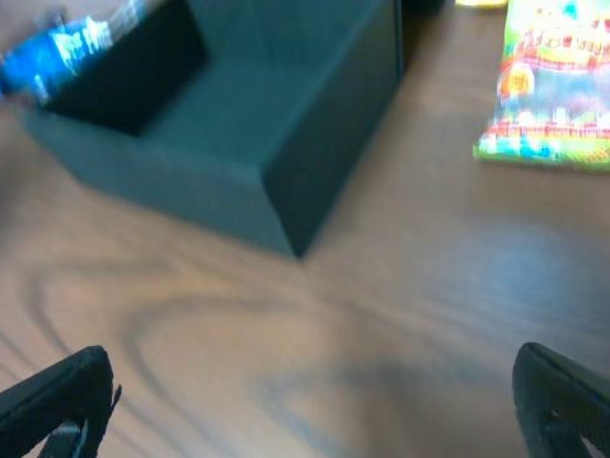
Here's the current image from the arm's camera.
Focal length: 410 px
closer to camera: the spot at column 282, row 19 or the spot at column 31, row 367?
the spot at column 31, row 367
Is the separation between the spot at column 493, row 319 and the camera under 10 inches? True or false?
true
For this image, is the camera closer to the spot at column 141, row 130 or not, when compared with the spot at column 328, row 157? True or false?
false
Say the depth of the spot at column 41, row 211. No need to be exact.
13 inches
